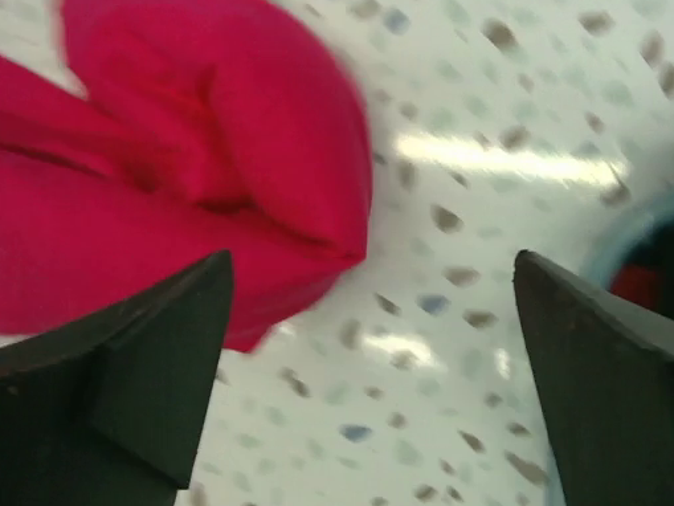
Tell the distance of the fingers tips to the red cloth seen at (x=36, y=208). Answer in centimeters.

25.5 centimeters

